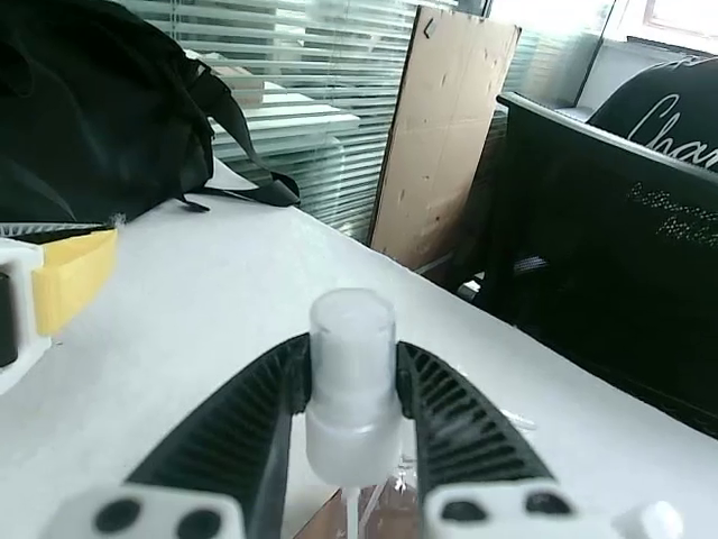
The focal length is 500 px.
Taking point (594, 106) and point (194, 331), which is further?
point (594, 106)

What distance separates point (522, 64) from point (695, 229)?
3.879ft

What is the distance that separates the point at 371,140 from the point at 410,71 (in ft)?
0.537

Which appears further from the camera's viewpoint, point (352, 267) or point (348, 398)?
point (352, 267)

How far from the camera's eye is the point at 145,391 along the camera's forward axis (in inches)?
14.19

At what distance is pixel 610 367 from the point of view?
0.619 meters

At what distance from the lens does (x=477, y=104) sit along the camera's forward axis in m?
1.357

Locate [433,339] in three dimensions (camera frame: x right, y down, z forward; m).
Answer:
(0.062, 0.067, 0.483)

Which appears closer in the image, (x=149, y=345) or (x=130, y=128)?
(x=149, y=345)

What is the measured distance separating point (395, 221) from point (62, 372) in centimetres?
101.8

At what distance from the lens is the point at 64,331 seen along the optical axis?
0.394m

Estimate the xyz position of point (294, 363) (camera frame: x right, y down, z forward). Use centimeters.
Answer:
(-1.8, 2.3, 12.4)

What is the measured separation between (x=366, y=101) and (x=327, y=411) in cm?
99.8

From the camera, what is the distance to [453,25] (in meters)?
1.104

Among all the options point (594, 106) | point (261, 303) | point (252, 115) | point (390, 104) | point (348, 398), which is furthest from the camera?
point (594, 106)

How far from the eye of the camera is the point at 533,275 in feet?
2.121

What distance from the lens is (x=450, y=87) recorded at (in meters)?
1.215

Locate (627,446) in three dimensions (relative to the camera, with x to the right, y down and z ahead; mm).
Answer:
(210, 143, 412)

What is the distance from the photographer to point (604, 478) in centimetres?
37.8

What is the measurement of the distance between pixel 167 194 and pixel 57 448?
0.349m

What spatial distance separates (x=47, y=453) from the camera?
1.000 ft

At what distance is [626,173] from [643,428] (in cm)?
23.8

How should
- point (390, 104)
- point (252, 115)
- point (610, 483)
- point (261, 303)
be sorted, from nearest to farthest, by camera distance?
point (610, 483), point (261, 303), point (252, 115), point (390, 104)
